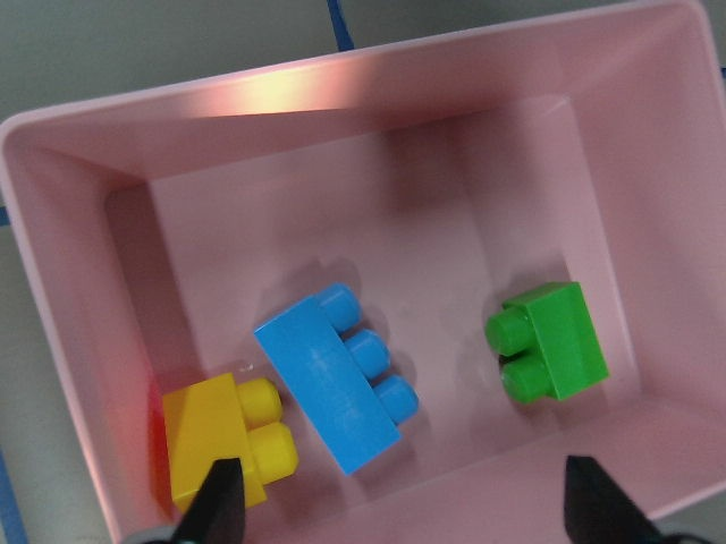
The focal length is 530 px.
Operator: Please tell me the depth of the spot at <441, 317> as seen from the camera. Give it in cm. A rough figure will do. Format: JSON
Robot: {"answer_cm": 33}
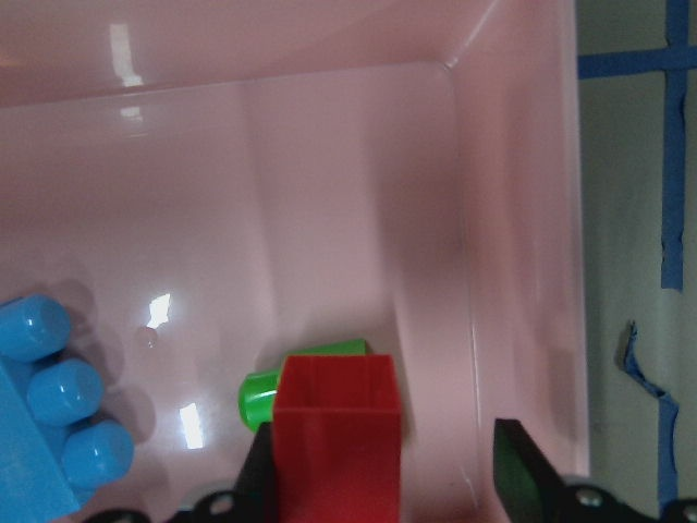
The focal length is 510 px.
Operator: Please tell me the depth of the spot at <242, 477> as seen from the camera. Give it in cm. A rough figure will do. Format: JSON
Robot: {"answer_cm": 12}
